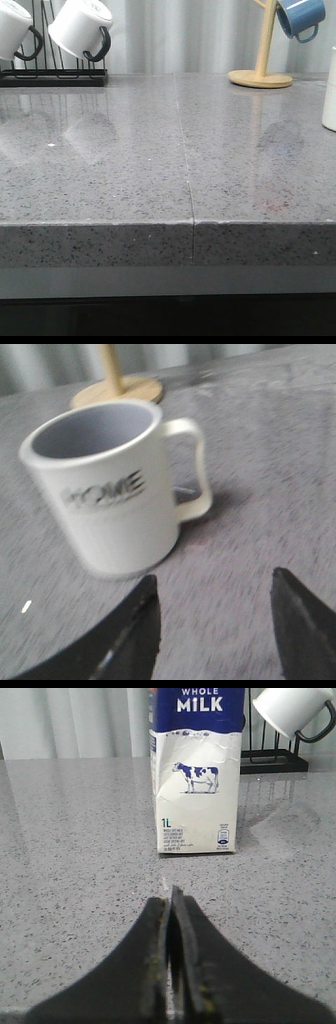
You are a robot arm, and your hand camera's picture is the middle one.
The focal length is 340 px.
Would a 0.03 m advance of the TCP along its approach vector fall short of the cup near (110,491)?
yes
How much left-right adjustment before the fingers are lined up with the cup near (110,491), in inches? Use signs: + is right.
-2.3
